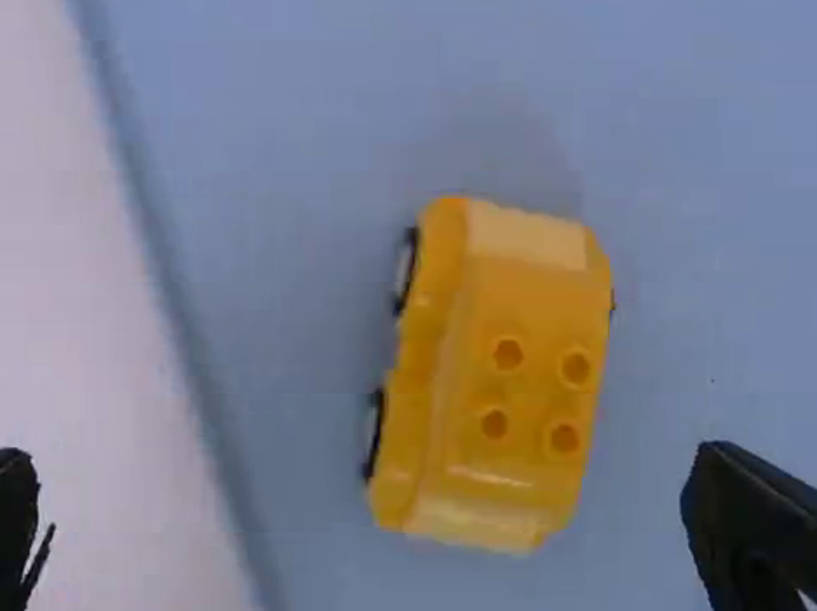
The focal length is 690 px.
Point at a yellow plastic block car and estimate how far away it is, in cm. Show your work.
Pixel: (504, 296)
Opposite edges: (455, 544), (523, 213)
Apparent span = sqrt((523 - 455)^2 + (544 - 213)^2) = 338 px
True span ≈ 9.0 cm
Depth = focal length * true span / apparent span = 690 * 9.0 / 338 = 18.4 cm
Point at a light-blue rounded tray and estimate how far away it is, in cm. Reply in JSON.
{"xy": [624, 18], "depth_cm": 22.8}
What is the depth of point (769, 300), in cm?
22.5
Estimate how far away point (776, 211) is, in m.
0.228
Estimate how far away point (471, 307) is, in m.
0.169
